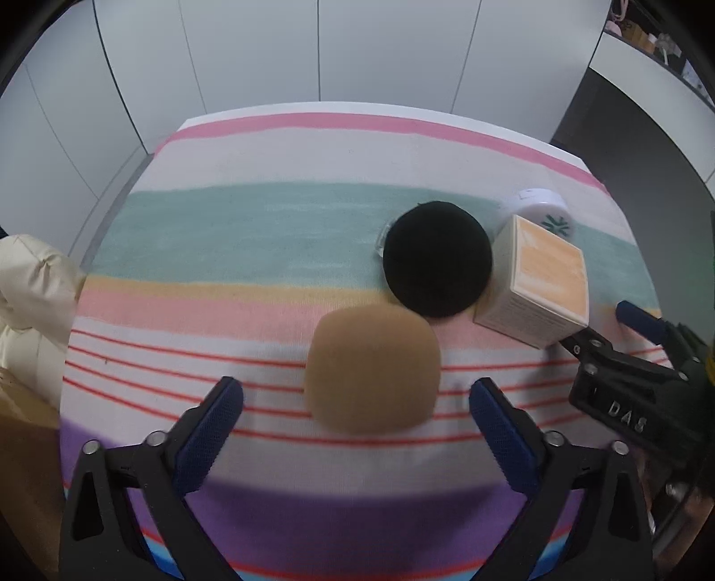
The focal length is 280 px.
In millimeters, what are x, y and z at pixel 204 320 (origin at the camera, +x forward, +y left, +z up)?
(136, 84, -10)

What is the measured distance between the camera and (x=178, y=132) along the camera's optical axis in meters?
0.217

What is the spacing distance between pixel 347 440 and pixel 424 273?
3.33 inches

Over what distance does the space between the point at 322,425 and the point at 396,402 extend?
0.036 meters

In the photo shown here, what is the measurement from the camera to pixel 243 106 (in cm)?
78.0

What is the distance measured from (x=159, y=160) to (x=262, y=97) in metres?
0.833

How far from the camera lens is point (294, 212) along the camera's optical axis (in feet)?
0.555

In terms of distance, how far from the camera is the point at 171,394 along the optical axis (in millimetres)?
118

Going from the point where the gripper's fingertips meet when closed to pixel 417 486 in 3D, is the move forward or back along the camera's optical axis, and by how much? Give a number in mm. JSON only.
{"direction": "back", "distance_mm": 22}

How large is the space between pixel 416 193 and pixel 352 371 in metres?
0.134

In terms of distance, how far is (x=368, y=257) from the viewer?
15.7 centimetres

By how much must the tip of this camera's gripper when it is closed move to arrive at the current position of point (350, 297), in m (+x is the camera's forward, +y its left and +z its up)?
(0.016, 0.002, 0.037)

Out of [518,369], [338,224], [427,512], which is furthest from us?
[338,224]

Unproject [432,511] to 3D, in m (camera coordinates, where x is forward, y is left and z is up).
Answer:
(0.103, -0.038, -0.102)

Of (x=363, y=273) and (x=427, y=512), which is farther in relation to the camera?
(x=363, y=273)

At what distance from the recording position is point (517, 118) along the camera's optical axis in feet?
2.337

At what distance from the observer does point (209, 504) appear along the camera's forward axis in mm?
96

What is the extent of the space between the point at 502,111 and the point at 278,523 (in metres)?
1.148

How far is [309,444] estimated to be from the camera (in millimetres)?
115

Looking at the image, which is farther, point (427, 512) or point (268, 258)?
point (268, 258)

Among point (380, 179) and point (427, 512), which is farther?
point (380, 179)

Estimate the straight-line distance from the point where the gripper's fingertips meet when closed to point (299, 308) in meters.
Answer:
0.045

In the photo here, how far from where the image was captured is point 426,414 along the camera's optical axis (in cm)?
11.9

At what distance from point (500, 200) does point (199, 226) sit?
226 millimetres

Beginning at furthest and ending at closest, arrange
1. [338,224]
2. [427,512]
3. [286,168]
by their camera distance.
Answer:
[286,168] → [338,224] → [427,512]

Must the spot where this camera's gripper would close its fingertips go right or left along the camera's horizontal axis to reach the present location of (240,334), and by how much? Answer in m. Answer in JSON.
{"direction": "left", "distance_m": 0.060}

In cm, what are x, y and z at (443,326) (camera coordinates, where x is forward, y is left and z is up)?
(14.2, -4.7, -1.3)
